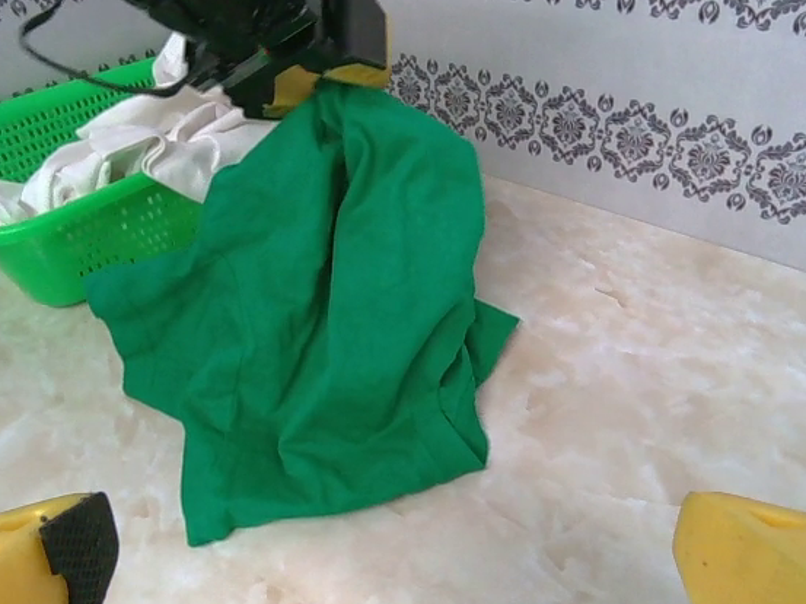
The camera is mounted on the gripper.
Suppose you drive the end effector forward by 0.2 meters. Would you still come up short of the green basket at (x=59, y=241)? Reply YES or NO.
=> YES
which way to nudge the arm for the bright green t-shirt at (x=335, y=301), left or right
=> Left, that's it.
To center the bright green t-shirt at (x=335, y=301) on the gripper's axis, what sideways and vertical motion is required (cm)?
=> Move 3.1 centimeters to the left and 6.6 centimeters down.
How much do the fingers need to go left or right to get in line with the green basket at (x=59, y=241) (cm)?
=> Should be 24.2 centimeters to the left.
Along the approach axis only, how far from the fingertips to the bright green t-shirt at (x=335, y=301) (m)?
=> 0.223 meters forward.
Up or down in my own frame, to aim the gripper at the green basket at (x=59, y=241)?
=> To aim directly at the green basket at (x=59, y=241), the end effector must shift, in its own frame, down.
